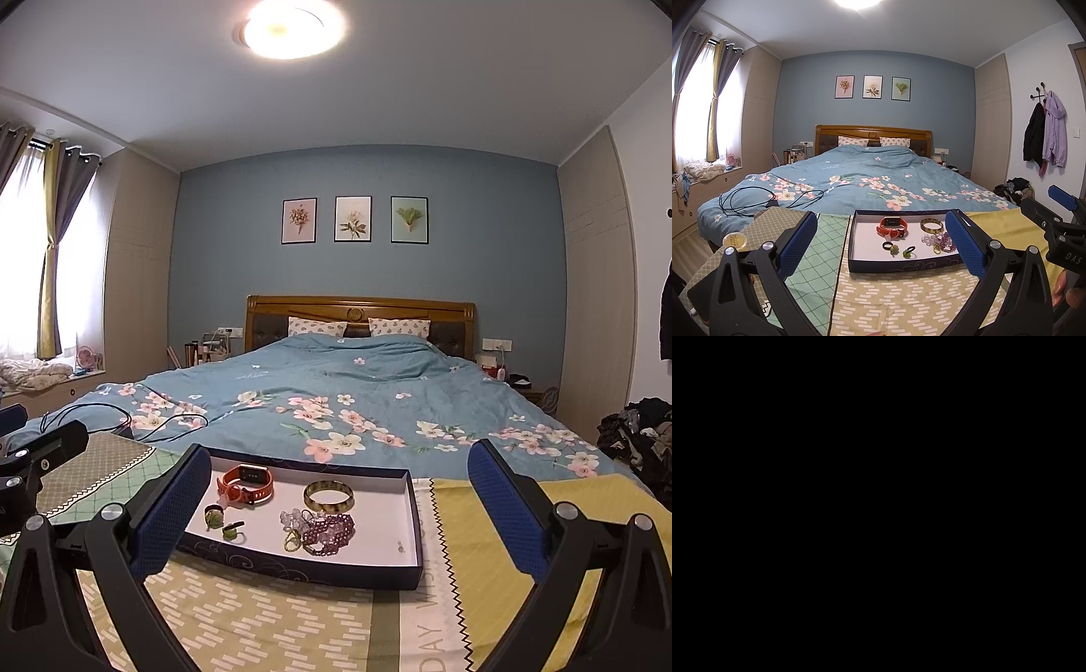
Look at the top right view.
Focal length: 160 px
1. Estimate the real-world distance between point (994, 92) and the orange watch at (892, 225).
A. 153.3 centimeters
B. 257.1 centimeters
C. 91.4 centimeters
B.
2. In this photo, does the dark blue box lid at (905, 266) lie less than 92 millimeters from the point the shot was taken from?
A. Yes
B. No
B.
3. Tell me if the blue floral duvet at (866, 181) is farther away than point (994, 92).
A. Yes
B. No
B.
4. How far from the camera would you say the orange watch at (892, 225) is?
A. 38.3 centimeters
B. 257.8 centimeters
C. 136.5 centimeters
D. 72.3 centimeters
A.
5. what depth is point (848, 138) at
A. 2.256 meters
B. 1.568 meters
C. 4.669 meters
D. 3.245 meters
A.
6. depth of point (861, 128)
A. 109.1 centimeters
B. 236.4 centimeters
B.
